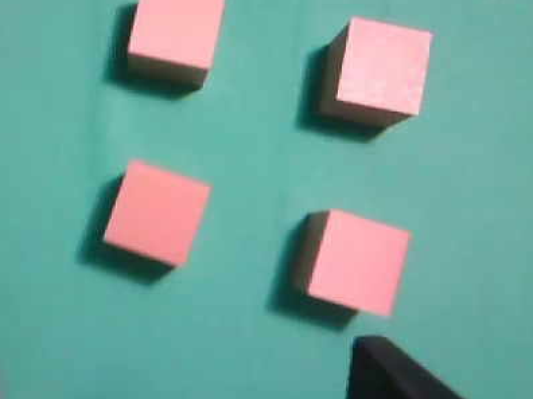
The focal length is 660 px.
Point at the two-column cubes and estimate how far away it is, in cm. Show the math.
Position in the image: (158, 212)
Opposite edges: (142, 255), (170, 172)
Apparent size = √((170 − 142)² + (255 − 172)²) = 88 px
Physical size ≈ 3.1 cm
Depth = focal length × physical size ÷ apparent size = 660 × 3.1 ÷ 88 = 23.2 cm
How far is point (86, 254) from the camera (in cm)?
26.0
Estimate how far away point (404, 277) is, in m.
0.266
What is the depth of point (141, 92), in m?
0.268
